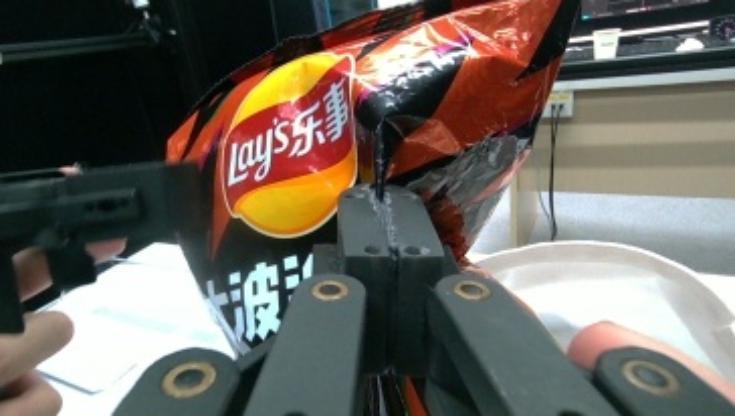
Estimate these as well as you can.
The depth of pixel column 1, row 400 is 16.3 centimeters.
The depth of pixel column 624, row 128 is 138.8 centimeters.
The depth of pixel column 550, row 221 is 164.8 centimeters.
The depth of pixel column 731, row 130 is 128.6 centimeters.
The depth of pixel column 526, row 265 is 24.6 centimeters.
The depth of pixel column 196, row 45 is 150.1 centimeters.
